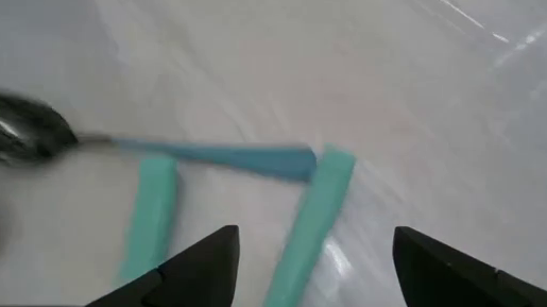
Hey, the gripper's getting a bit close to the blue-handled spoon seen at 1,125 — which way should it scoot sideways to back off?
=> Right
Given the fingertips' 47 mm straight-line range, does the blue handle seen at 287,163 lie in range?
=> Nope
